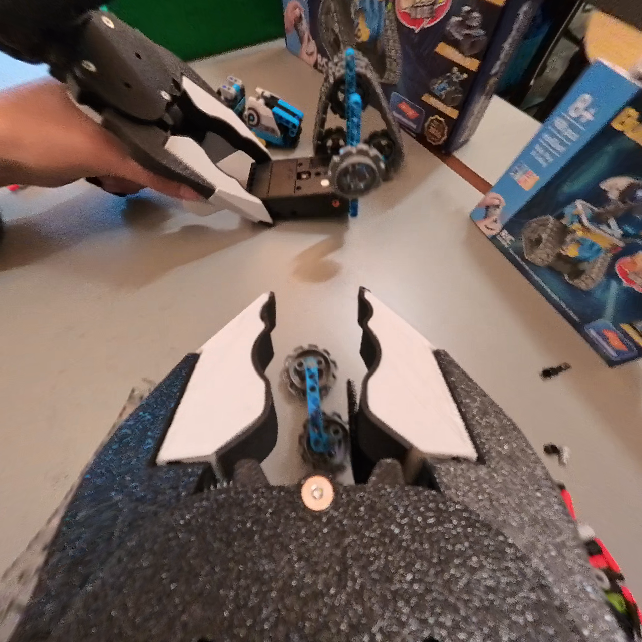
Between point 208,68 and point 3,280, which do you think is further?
point 208,68

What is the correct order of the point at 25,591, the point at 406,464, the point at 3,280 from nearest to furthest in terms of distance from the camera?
the point at 406,464 < the point at 25,591 < the point at 3,280

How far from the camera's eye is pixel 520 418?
0.654ft

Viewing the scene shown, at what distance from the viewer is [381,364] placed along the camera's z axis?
0.286 ft

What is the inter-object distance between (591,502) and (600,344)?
0.120 m

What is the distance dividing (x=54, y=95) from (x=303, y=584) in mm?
287

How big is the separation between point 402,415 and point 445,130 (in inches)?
14.27

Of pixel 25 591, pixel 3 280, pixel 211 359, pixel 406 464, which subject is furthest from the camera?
pixel 3 280

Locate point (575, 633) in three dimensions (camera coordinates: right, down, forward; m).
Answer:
(0.035, 0.043, 0.037)

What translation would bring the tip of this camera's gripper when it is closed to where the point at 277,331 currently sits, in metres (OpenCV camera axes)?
(-0.035, 0.024, 0.069)

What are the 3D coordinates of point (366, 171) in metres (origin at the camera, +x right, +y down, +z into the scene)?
(0.032, -0.104, 0.187)

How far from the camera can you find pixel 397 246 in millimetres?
265

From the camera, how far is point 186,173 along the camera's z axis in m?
0.195

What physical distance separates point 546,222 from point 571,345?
0.106m

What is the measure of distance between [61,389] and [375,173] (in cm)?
27.2

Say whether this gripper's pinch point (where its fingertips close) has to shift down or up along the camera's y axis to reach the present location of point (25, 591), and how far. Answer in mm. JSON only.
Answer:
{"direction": "down", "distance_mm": 148}

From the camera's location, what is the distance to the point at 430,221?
0.923 feet

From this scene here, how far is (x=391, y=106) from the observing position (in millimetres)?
342

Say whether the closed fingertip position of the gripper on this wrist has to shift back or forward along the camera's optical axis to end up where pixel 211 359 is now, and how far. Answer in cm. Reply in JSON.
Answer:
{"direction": "back", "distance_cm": 6.3}

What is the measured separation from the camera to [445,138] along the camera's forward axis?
31.6 cm

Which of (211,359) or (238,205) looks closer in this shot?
(211,359)

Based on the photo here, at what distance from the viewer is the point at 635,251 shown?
189mm

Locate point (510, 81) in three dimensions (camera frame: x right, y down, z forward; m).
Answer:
(1.051, -1.330, 1.498)

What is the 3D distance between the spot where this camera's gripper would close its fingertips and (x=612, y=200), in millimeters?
222

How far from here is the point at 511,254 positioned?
259 mm

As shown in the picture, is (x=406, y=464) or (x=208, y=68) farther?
(x=208, y=68)
